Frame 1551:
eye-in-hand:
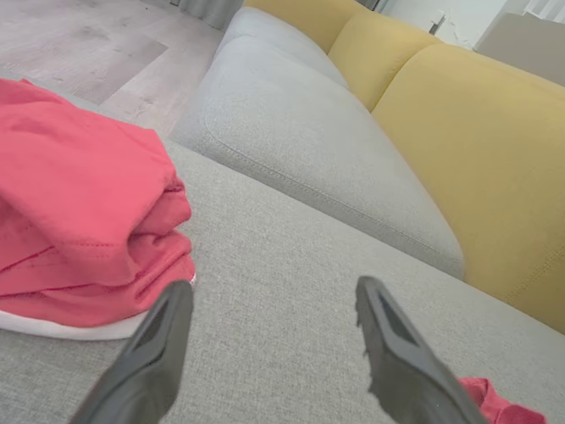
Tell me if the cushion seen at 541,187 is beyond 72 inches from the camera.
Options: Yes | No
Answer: No
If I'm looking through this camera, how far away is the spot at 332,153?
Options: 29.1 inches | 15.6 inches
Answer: 29.1 inches
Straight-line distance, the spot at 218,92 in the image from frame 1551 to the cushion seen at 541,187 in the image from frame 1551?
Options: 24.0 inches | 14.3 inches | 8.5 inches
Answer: 24.0 inches
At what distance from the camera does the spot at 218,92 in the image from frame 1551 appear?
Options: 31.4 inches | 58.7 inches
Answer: 31.4 inches
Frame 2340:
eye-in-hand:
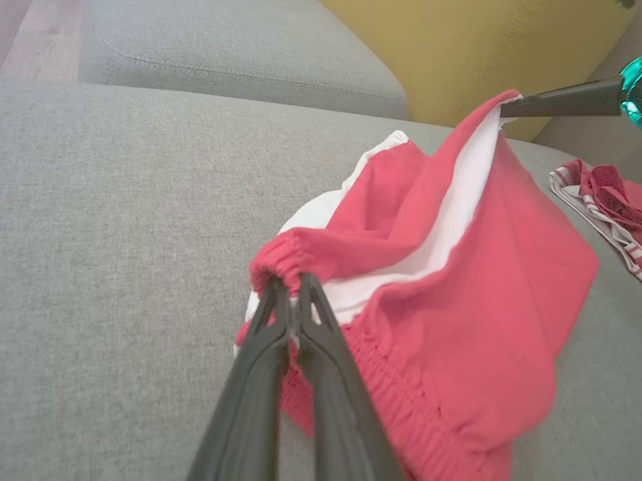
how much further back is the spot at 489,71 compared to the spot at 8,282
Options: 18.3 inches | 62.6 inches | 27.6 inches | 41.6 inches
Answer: 18.3 inches
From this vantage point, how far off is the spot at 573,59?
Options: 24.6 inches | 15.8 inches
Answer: 24.6 inches
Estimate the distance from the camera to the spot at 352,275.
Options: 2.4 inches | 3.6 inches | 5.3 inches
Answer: 5.3 inches
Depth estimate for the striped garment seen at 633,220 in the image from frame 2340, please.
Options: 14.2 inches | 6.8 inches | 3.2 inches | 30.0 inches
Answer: 14.2 inches
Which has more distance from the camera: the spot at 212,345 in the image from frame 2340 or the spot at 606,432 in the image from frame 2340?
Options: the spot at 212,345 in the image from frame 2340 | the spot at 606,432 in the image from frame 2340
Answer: the spot at 606,432 in the image from frame 2340
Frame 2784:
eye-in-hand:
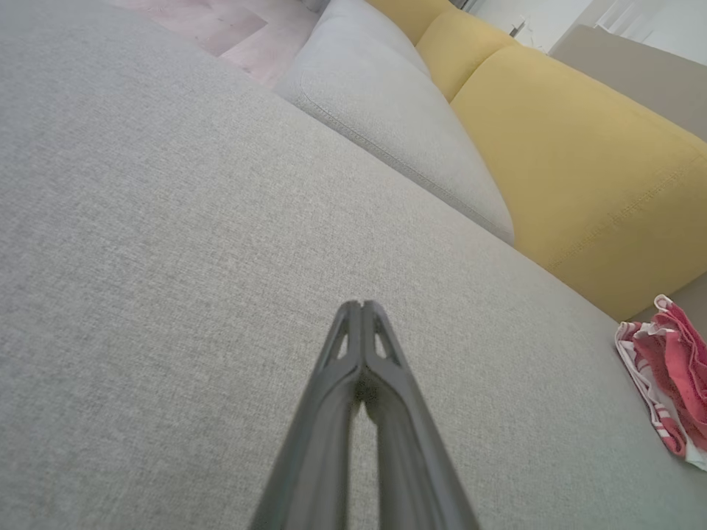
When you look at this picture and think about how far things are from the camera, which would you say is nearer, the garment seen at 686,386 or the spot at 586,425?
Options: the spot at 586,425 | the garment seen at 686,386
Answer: the spot at 586,425
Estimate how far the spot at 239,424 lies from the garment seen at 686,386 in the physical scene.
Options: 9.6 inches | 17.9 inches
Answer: 17.9 inches
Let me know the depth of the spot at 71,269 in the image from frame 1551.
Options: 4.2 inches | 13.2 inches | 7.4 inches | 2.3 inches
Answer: 7.4 inches
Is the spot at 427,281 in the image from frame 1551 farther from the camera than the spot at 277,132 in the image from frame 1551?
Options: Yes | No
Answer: No
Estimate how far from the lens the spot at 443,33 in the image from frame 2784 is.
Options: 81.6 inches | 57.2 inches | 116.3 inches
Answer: 81.6 inches
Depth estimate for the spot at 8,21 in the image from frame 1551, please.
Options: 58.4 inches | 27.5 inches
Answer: 58.4 inches
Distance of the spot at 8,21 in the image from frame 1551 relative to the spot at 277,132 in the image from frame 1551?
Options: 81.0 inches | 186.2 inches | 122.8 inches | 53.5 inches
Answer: 53.5 inches
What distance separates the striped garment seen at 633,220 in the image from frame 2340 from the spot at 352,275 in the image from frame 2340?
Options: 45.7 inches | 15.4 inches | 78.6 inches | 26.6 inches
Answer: 15.4 inches
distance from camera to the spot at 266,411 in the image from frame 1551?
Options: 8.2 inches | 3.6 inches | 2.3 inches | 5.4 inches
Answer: 8.2 inches
